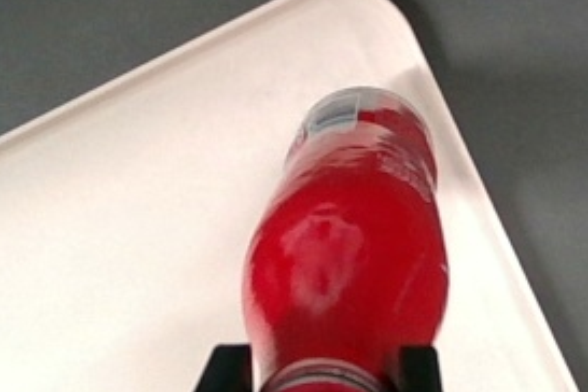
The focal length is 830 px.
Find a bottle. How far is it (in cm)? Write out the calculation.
Pixel: (339, 261)
Opposite edges: (246, 328), (437, 330)
Size in pixels = √((437 − 246)² + (330 − 328)²) = 191 px
Real size ≈ 4.0 cm
Depth = focal length × real size / size in pixels = 830 × 4.0 / 191 = 17.4 cm
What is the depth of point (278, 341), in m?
0.158
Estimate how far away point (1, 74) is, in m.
0.357
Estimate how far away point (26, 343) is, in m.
0.375
